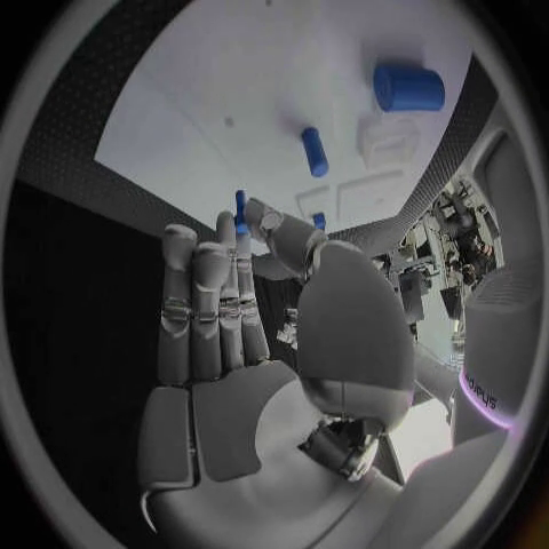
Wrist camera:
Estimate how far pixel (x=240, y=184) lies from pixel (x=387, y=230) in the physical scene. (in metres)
0.429 m

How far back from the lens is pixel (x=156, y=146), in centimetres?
10.6 cm

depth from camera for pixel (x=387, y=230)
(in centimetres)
37.8 cm

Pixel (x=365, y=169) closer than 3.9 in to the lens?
No

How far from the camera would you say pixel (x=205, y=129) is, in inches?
4.2 in

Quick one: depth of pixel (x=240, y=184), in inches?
7.2 in

